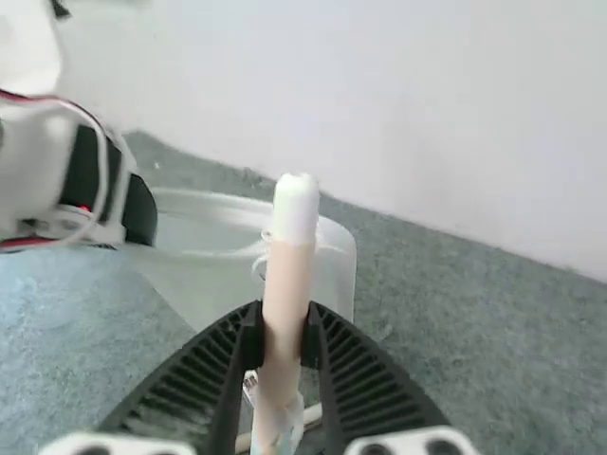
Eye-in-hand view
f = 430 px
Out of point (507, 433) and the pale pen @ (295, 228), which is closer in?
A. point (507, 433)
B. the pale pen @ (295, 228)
B. the pale pen @ (295, 228)
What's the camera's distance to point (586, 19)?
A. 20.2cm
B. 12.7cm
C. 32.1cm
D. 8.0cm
C. 32.1cm
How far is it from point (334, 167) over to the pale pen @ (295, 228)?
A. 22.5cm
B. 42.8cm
B. 42.8cm
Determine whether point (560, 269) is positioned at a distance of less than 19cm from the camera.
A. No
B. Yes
A. No
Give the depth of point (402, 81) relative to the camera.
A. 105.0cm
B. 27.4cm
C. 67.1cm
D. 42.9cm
D. 42.9cm
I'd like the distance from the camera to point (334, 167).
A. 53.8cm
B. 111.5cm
A. 53.8cm
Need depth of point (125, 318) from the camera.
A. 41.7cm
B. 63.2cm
A. 41.7cm
